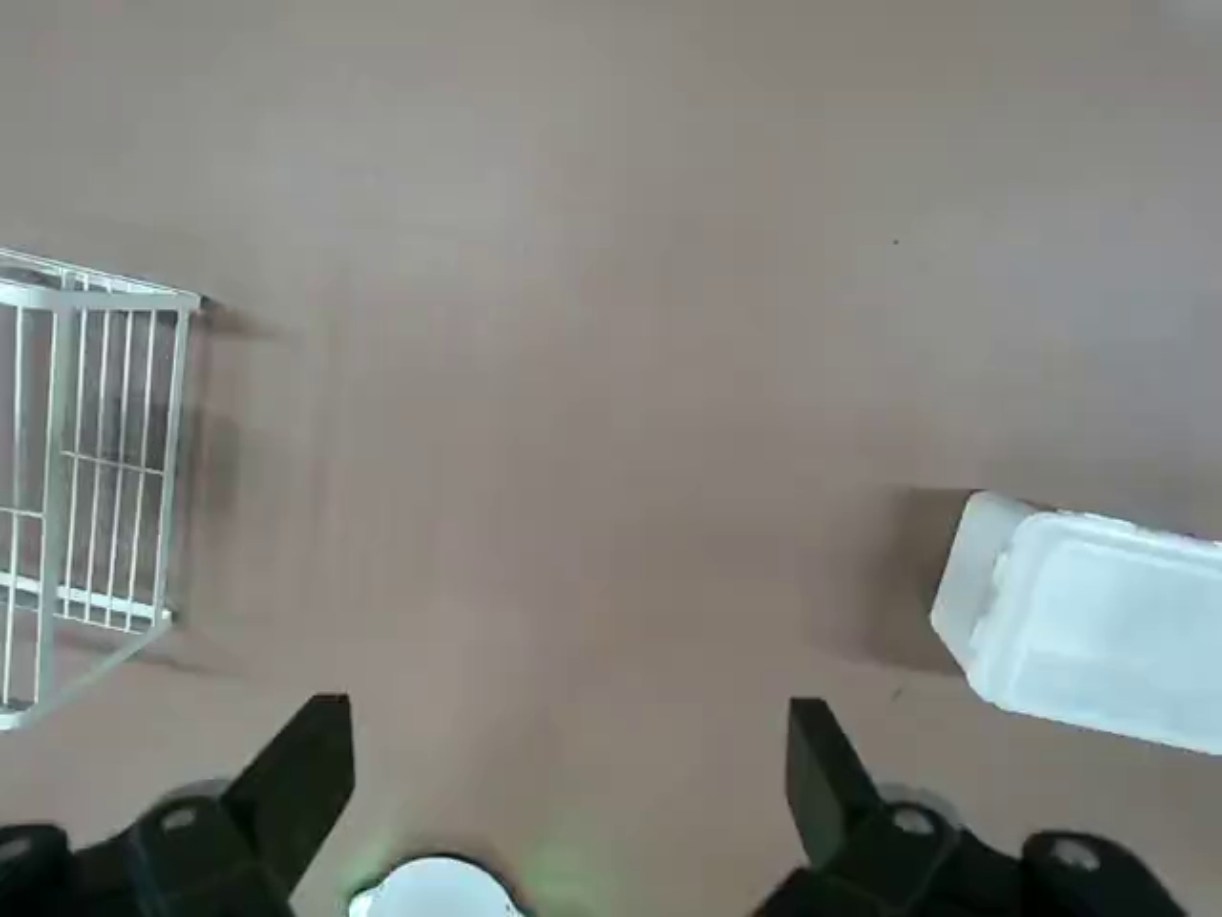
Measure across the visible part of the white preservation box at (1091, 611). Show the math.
Actual span ≈ 15.0 cm
Edge pixels: (1068, 723), (1111, 520)
Span in the image = √((1111 − 1068)² + (723 − 520)²) = 208 px
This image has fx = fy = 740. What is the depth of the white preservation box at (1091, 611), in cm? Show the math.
Depth = focal length × actual span / span in the image = 740 × 15.0 / 208 = 53.4 cm
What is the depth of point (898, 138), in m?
0.578
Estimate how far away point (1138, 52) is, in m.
0.558
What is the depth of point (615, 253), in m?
0.606
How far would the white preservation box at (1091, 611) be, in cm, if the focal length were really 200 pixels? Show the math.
Depth = focal length × actual span / span in the image = 200 × 15.0 / 208 = 14.4 cm
